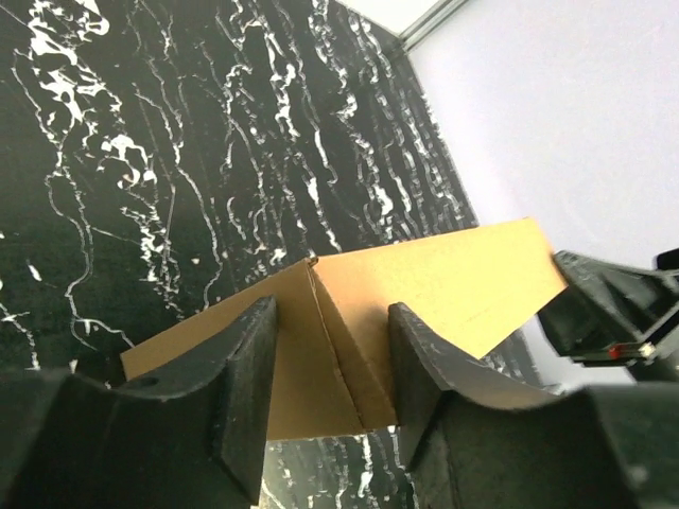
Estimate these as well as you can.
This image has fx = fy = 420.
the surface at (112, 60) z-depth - 32.6 cm
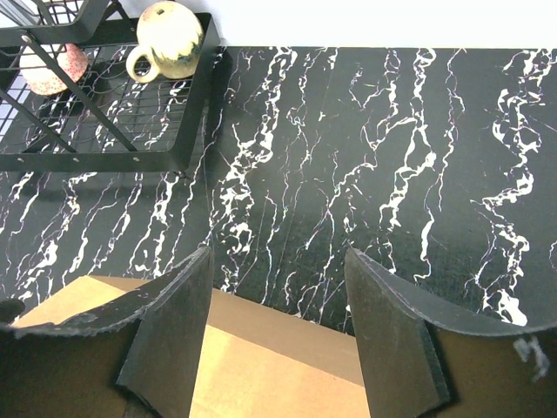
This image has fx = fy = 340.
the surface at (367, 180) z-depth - 43.3 cm
